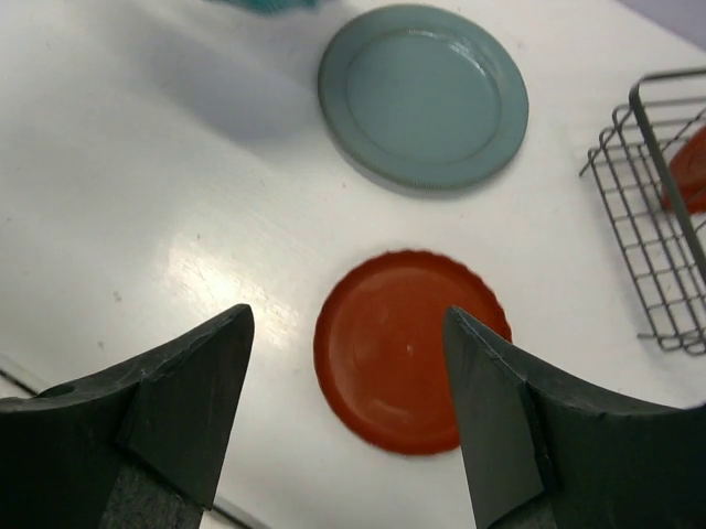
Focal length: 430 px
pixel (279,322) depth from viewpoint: 0.37 metres
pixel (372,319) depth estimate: 0.38 metres
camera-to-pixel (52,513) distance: 0.06 metres
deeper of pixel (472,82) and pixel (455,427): pixel (472,82)
